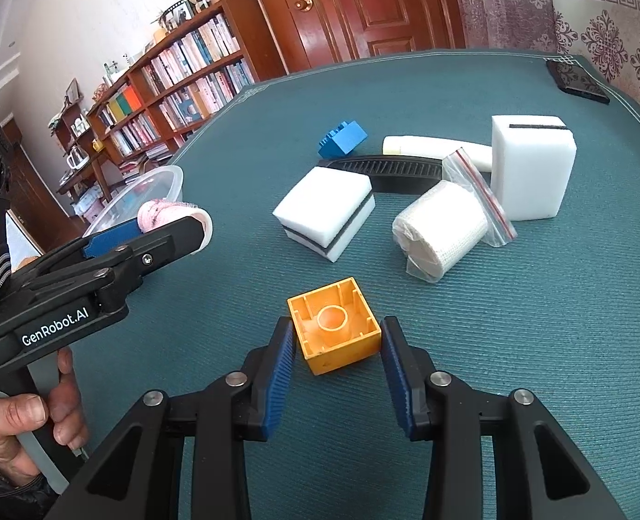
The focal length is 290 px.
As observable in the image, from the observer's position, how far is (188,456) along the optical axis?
0.122 metres

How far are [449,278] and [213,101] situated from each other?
146.4cm

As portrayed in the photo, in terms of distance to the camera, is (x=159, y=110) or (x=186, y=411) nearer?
(x=186, y=411)

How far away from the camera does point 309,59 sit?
104.3 centimetres

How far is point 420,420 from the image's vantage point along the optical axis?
0.214ft

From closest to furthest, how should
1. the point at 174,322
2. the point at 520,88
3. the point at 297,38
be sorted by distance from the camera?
1. the point at 174,322
2. the point at 520,88
3. the point at 297,38

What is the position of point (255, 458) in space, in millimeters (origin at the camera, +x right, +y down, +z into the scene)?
(-34, 100, 115)

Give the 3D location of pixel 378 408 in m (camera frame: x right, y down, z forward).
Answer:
(0.026, 0.068, 0.114)

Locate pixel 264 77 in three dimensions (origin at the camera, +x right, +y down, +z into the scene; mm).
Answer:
(-246, -768, 1007)

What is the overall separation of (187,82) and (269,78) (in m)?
0.471

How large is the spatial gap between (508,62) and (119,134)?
2295 millimetres

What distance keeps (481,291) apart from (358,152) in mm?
167

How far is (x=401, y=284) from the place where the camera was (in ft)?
0.490

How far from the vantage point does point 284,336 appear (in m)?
0.105

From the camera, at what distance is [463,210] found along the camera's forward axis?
0.398 feet

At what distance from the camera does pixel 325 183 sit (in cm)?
18.2

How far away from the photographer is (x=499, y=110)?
218 millimetres

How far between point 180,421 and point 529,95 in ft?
1.311

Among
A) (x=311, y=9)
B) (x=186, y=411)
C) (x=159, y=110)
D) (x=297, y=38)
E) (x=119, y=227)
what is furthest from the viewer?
(x=159, y=110)

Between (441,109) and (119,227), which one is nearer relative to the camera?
(119,227)

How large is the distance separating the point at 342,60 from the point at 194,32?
71.3 centimetres

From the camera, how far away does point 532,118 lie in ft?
0.356

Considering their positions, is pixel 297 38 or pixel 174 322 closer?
pixel 174 322
